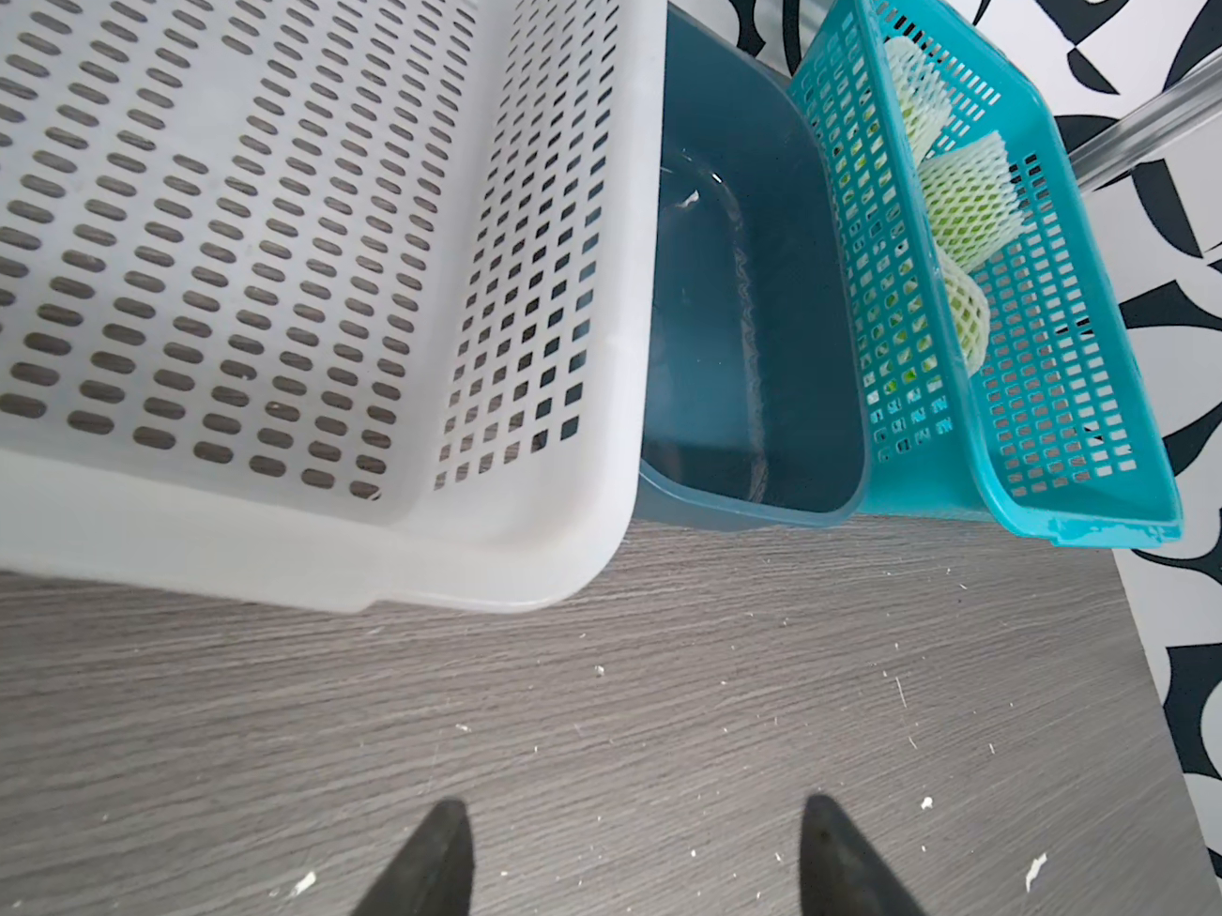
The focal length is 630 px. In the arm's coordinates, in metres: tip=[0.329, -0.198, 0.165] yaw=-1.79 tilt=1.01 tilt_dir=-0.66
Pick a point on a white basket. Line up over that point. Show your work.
White basket: pixel (194, 523)
Spot straight below the gripper: (375, 798)
Gap right in the image ≈ -0.064 m
Gap up in the image ≈ 0.047 m
Image right, in the arm's axes = (cos(yaw), sin(yaw)) = (cos(-1.79), sin(-1.79)) = (-0.217, -0.976)
Image up, in the arm's axes = (-sin(yaw), cos(yaw)) = (0.976, -0.217)
Move = gap right * image right + gap up * image up = -0.064 * (-0.217, -0.976) + 0.047 * (0.976, -0.217) = (0.060, 0.052) m
Target = tip + move = (0.329, -0.198) + (0.060, 0.052) = (0.389, -0.146) m
Length of the move = sqrt(0.060^2 + 0.052^2) = 0.079 m
Lined up before moving (within 0.02 m)? 0.079 >= 0.02, so no
